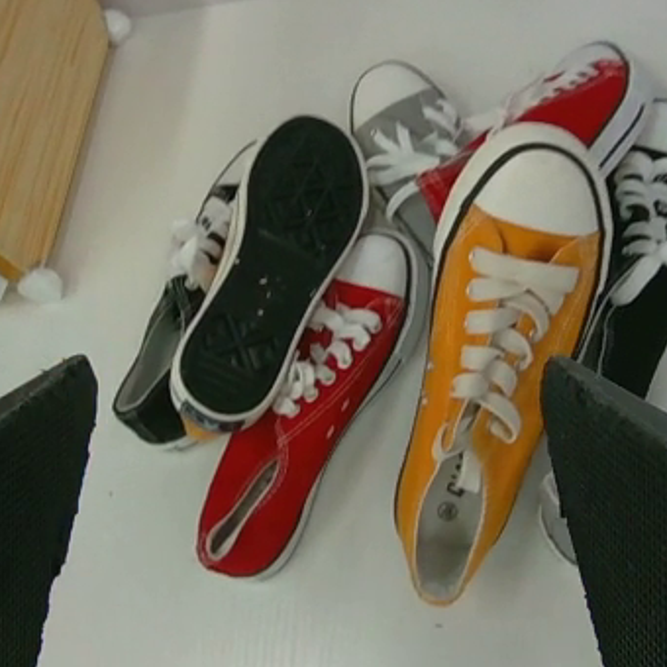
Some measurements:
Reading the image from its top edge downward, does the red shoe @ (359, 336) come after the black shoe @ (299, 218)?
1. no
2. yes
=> 2. yes
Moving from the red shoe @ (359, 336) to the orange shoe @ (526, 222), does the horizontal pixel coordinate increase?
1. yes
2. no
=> 1. yes
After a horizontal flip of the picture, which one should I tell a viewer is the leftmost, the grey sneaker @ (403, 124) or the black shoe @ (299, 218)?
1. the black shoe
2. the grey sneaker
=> 2. the grey sneaker
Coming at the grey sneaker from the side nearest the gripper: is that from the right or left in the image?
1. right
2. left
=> 2. left
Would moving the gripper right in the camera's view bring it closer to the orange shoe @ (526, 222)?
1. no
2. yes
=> 2. yes
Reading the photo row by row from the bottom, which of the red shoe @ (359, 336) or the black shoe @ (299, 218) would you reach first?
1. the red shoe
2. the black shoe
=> 1. the red shoe
